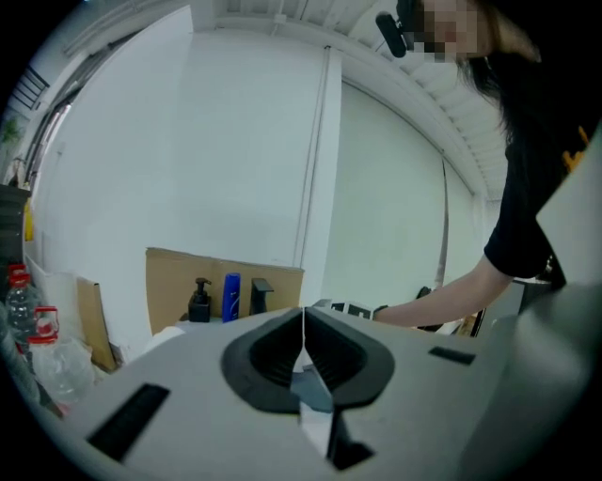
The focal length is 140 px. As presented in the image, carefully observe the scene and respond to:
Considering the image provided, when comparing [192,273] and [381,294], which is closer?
[192,273]

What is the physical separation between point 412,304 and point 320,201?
0.449 m

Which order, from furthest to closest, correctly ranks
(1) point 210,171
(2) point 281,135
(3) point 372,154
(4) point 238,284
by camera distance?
(3) point 372,154
(2) point 281,135
(1) point 210,171
(4) point 238,284

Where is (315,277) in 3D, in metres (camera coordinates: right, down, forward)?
(0.056, 0.154, 0.544)

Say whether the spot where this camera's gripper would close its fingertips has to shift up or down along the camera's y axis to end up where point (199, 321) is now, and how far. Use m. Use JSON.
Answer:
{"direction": "down", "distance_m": 0.207}

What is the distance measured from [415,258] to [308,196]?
1.108m

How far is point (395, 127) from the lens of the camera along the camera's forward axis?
950 millimetres

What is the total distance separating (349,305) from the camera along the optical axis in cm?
22.7

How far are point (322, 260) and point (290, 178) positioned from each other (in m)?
0.349

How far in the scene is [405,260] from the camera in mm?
970

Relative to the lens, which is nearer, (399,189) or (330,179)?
(330,179)

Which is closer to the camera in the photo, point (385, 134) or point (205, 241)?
point (205, 241)

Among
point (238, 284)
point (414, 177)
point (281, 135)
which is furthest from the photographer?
point (414, 177)

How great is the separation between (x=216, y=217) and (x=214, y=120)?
16.89 inches

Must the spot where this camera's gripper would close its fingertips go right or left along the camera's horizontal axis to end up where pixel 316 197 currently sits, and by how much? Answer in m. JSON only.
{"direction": "right", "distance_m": 0.051}

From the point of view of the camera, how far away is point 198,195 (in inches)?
17.19

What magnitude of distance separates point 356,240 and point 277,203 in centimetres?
52.5

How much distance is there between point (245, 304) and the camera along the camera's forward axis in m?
0.456

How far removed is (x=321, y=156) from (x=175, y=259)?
0.686 metres

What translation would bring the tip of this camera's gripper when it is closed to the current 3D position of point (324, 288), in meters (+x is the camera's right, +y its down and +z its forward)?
(0.121, 0.222, 0.634)

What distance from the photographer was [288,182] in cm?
53.3

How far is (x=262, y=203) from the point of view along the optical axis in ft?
1.659

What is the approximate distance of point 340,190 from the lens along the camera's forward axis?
0.767 meters

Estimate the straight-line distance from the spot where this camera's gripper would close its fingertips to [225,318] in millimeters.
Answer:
377

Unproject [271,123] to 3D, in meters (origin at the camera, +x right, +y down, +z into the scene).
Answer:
(-0.129, -0.500, 0.506)

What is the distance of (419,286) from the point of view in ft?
3.516

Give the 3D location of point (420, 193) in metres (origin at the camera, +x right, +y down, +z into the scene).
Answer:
(1.094, -0.411, 1.037)
